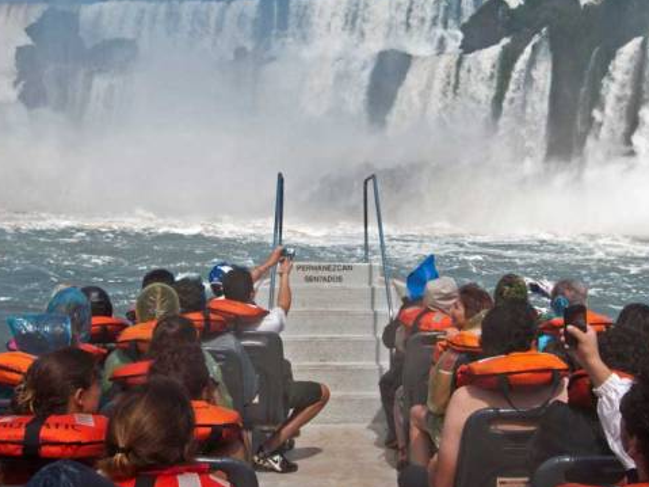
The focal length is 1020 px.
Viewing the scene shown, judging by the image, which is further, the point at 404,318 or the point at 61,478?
the point at 404,318

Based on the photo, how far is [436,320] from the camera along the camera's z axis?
18.1 ft

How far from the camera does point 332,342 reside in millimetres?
7317

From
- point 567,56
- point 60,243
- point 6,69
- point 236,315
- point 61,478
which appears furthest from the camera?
point 6,69

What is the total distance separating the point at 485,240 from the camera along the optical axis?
31016 millimetres

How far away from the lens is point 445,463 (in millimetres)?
3607

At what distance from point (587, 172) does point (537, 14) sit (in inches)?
731

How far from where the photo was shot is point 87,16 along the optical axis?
63128 millimetres

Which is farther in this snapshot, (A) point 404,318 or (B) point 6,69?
(B) point 6,69

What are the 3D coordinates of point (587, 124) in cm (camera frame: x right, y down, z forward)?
(1027, -466, 3957)

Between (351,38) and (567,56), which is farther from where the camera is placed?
(351,38)

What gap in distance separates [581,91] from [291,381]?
37.1 metres

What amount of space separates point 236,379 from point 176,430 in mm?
2483

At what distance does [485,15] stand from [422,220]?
790 inches

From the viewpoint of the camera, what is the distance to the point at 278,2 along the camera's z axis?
56.4m

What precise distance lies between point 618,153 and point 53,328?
34392 mm

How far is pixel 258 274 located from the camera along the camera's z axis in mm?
7364

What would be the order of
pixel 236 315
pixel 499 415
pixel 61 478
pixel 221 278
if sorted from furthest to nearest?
pixel 221 278
pixel 236 315
pixel 499 415
pixel 61 478

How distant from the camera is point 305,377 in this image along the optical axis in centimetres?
709

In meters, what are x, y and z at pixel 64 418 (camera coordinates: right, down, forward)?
(-0.71, 0.47, 2.84)

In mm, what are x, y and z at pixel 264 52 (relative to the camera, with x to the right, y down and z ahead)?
(-3359, -10776, 56904)

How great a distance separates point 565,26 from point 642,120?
367 inches

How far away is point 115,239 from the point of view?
28.5 meters
